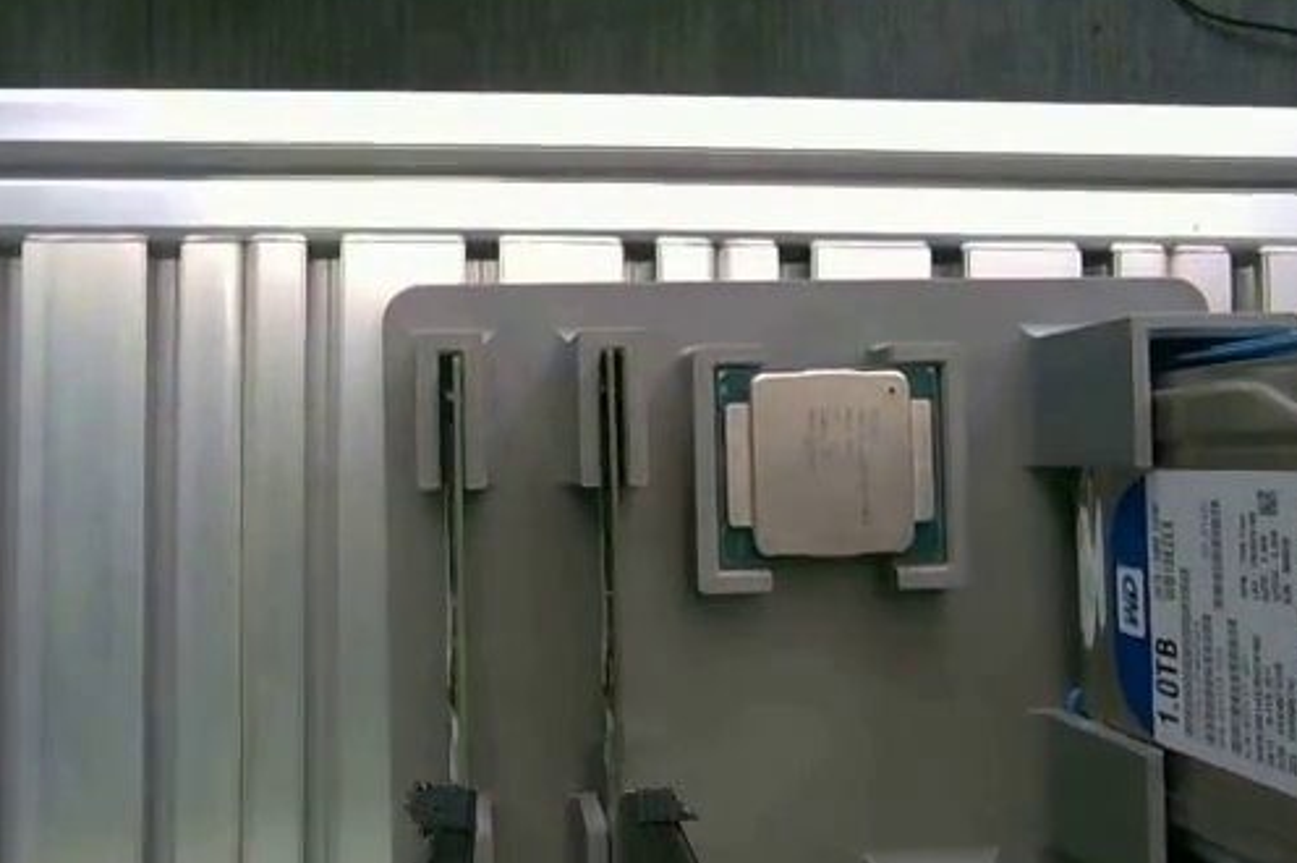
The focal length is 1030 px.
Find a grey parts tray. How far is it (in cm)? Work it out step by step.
Position in the image: (827, 704)
Edges: (393, 639), (1076, 631)
Apparent span = √((1076 − 393)² + (639 − 631)²) = 683 px
Real span ≈ 16.9 cm
Distance from the camera = focal length × real span / apparent span = 1030 × 16.9 / 683 = 25.5 cm
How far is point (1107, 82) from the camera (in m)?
1.150
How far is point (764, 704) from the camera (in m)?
0.250
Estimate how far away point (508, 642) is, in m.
0.248
